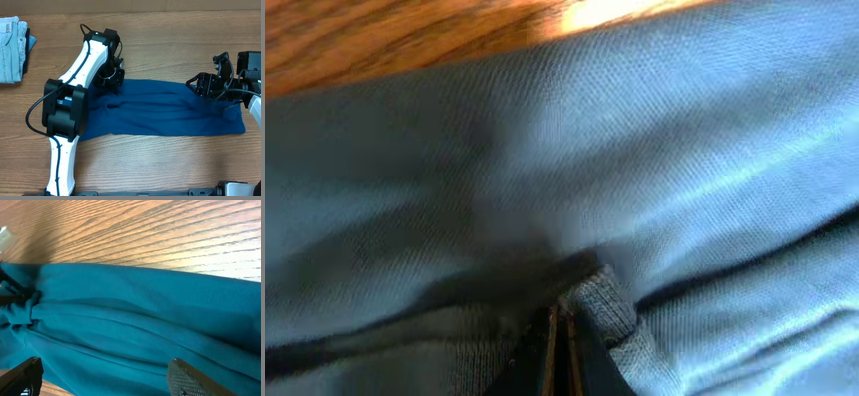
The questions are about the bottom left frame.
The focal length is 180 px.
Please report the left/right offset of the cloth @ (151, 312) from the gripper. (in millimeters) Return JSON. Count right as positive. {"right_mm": 56}
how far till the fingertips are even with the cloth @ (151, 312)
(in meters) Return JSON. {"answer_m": 0.123}
